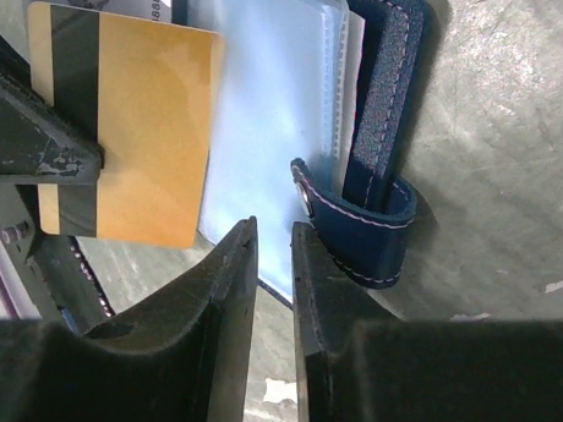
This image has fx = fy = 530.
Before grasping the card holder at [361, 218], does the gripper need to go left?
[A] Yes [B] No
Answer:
B
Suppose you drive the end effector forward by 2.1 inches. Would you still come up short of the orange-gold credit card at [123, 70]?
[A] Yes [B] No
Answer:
B
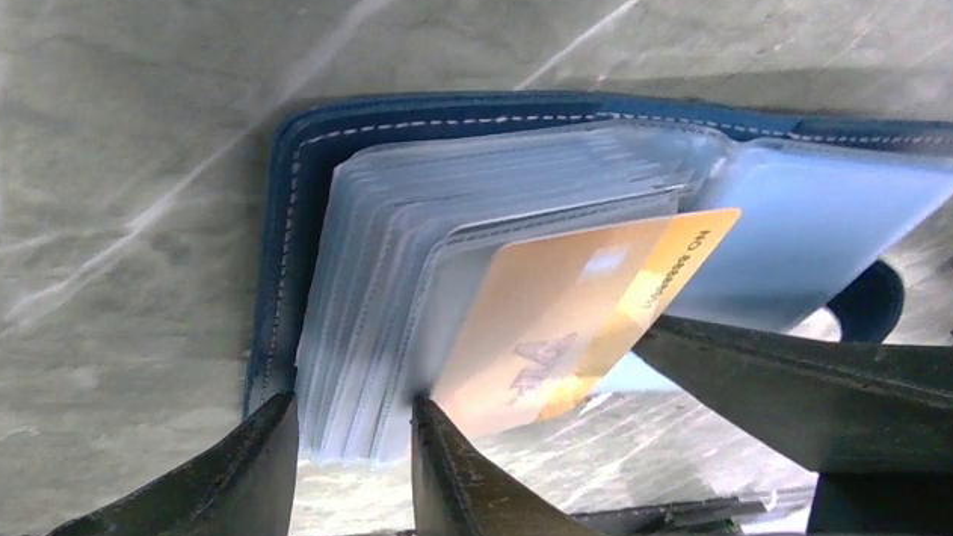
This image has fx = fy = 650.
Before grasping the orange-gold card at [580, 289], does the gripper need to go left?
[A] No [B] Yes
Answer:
A
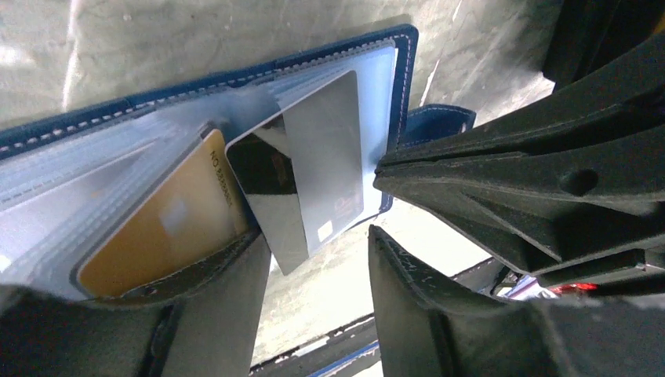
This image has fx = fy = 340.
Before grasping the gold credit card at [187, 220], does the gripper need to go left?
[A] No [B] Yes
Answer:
B
